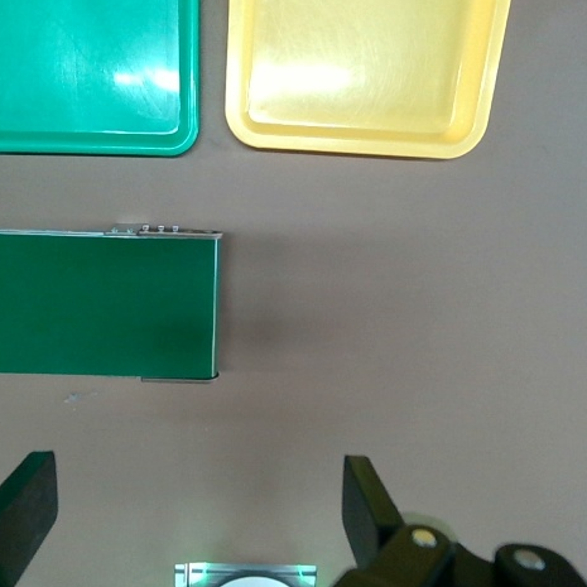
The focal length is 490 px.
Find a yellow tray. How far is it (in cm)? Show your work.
Pixel: (375, 70)
Edge pixels: (227, 71), (496, 71)
Size in the image = 496 − 227 = 269 px
Real size ≈ 26.6 cm
Distance = focal length × real size ÷ size in the image = 490 × 26.6 ÷ 269 = 48.5 cm
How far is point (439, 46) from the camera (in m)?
0.493
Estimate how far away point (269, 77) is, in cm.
50.0
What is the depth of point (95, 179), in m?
0.530
